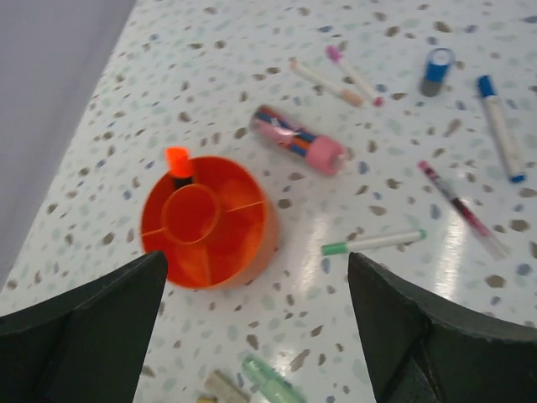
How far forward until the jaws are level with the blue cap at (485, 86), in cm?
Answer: 30.1 centimeters in the pointing direction.
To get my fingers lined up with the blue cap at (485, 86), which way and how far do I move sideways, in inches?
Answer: 10.9 inches to the right.
